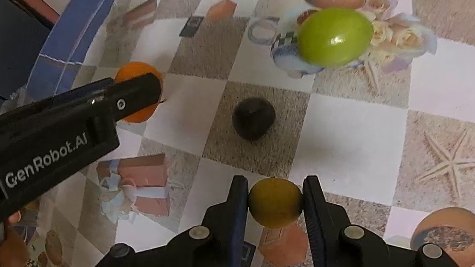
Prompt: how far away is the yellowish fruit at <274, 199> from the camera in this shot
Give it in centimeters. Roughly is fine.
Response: 11

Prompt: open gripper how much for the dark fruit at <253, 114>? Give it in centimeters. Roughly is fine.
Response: 3

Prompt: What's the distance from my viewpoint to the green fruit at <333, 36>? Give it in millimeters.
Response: 147

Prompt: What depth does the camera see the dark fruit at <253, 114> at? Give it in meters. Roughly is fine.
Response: 0.16

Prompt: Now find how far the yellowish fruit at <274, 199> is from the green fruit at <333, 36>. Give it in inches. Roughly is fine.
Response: 4

